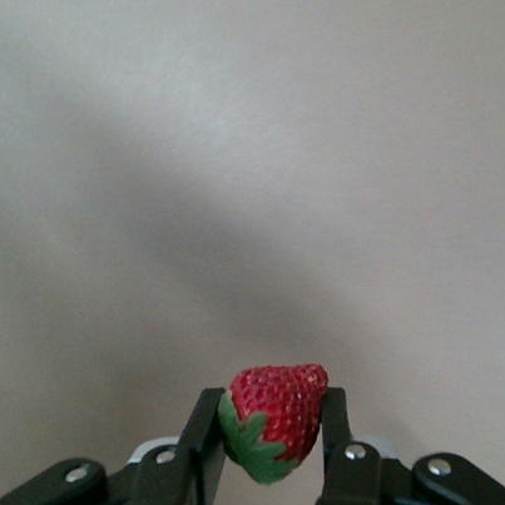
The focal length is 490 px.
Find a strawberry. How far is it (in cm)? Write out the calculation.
Position in the image: (270, 409)
Endpoints: (273, 366), (273, 481)
Apparent span = 481 − 366 = 115 px
Real span ≈ 3.2 cm
Depth = focal length × real span / apparent span = 490 × 3.2 / 115 = 13.6 cm
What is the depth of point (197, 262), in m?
0.256
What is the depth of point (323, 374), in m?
0.155
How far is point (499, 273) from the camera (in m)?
0.223
